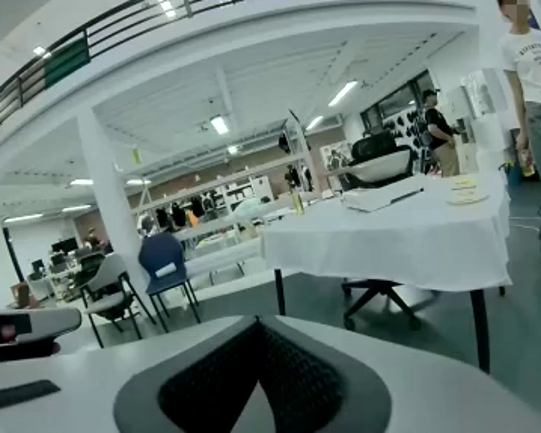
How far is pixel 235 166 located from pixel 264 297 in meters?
4.088

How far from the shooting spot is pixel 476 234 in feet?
1.641

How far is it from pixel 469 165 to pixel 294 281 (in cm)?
349.1

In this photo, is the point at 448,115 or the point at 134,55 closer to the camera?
the point at 134,55

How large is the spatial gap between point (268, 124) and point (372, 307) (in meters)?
1.926

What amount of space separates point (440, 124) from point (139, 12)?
13.611 feet

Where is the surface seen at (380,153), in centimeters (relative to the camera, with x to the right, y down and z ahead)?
(76.0, -43.0, 145.4)

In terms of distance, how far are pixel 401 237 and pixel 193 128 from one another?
14.855 ft

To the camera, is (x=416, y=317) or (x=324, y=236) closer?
(x=324, y=236)

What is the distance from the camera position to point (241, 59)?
2.173 metres

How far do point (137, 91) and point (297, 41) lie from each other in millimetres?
1827

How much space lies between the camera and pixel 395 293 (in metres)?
1.248

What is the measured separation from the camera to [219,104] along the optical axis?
12.384 feet

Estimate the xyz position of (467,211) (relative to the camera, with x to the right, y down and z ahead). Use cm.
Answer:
(59.2, -0.8, 56.5)

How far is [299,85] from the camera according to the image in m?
3.999

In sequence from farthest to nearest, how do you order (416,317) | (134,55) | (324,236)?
1. (134,55)
2. (416,317)
3. (324,236)

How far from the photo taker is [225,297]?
2.285 m

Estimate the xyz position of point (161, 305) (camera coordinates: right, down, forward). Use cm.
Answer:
(-113.3, 94.5, 219.4)

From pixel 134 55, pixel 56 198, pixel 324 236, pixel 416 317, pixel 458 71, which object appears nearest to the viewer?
pixel 324 236

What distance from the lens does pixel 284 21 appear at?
6.380ft

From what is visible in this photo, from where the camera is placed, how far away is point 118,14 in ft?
6.345

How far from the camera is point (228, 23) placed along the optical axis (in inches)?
72.87

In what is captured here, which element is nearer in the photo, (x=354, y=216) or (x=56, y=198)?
(x=354, y=216)
